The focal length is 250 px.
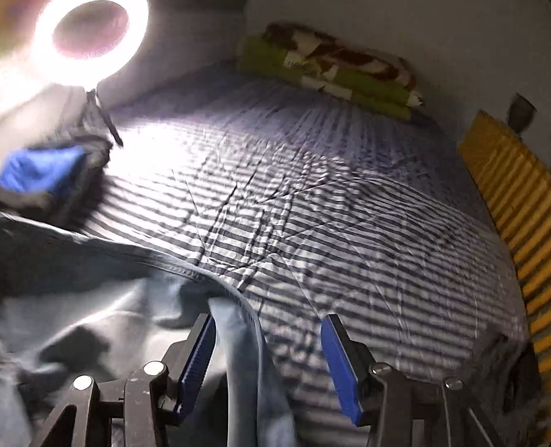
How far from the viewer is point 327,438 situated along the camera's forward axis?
184mm

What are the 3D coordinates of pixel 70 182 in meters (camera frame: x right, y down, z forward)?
(-0.328, -0.079, 0.307)

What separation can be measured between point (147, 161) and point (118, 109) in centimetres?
45.4

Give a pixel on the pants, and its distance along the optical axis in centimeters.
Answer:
(73, 319), 20.9 centimeters

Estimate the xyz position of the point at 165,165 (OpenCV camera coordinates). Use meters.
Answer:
(-0.216, -0.121, 0.464)

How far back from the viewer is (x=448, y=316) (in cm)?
30.6

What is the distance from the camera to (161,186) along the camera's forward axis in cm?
41.9

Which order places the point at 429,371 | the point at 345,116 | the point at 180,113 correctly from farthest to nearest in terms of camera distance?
1. the point at 345,116
2. the point at 180,113
3. the point at 429,371

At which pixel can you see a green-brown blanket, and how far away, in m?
[332, 69], 0.983 m

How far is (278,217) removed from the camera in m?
0.397

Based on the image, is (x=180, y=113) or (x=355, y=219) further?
(x=180, y=113)

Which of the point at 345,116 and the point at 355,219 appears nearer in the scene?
the point at 355,219

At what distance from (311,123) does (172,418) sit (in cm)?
76.0

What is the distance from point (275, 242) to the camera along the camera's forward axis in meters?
0.361

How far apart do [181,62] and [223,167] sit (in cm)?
92.0

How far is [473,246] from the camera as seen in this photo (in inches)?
17.19

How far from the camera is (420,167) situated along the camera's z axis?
0.647m

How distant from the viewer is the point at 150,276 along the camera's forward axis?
0.259 m

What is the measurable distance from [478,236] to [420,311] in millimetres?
343
